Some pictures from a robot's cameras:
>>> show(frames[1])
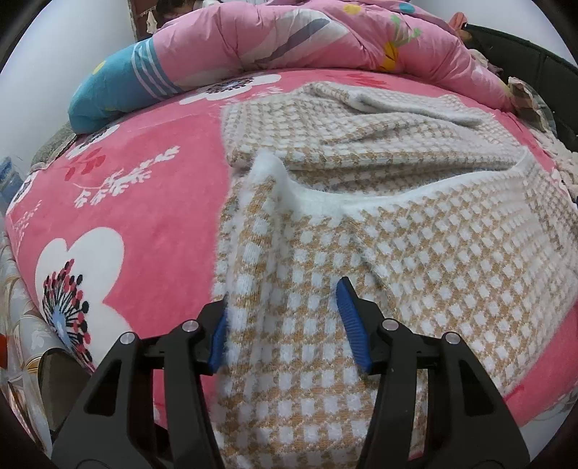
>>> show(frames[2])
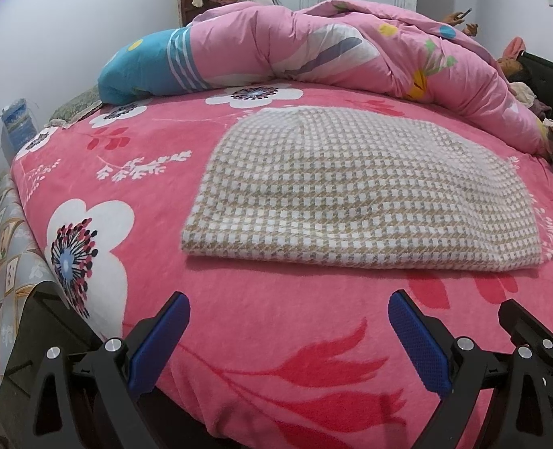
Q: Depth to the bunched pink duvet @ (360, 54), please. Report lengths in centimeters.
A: Its depth is about 51.6 centimeters.
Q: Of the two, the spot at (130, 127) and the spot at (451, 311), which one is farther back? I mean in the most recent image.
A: Looks like the spot at (130, 127).
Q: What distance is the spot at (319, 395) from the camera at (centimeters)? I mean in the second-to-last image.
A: Looks like 7.8 centimeters.
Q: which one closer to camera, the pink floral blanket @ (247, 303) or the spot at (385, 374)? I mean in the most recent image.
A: It's the spot at (385, 374).
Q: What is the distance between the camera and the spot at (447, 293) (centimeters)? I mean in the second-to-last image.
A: Its depth is about 10.2 centimeters.
